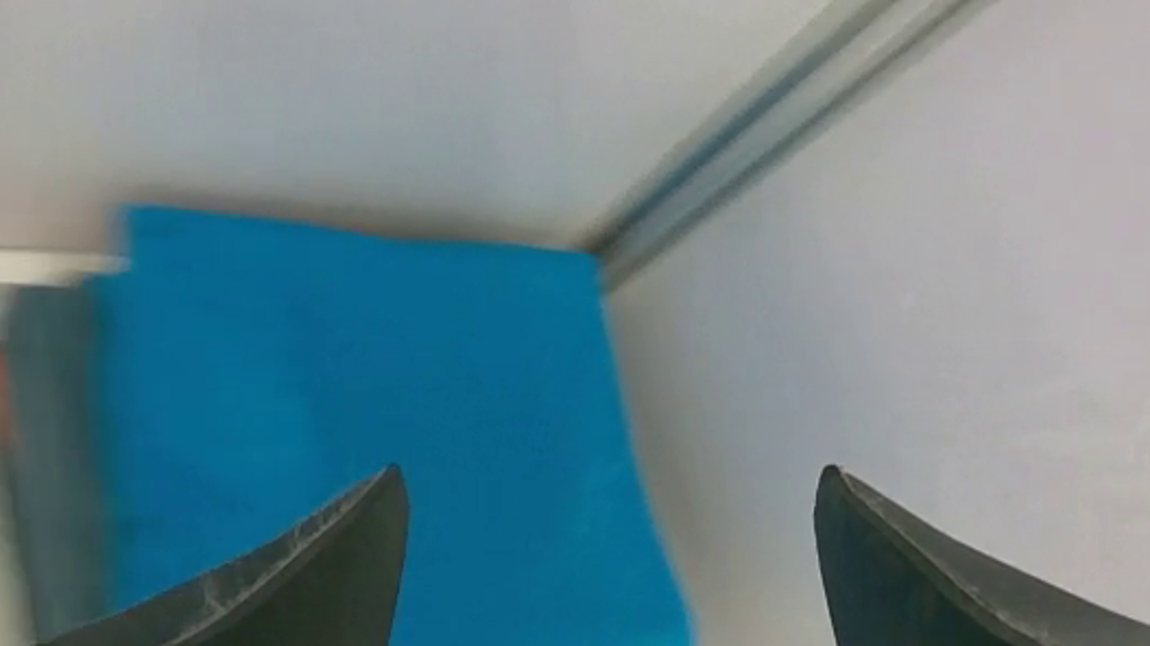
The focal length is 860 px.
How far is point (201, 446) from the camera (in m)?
0.330
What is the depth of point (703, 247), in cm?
45.3
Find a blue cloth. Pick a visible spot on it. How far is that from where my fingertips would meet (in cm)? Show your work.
Where the fingertips would meet: pixel (608, 497), depth ≈ 14.9 cm
Blue cloth: pixel (282, 359), depth ≈ 36.0 cm
Ahead = object depth - fingertip depth = 36.0 - 14.9 = 21.1 cm
Right of the fingertips ≈ -14.1 cm
Down from the fingertips ≈ -2.9 cm
Distance = sqrt(ahead^2 + right^2 + down^2) = sqrt(21.1^2 + (-14.1)^2 + (-2.9)^2) = 25.5 cm
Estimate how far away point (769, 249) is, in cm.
41.8
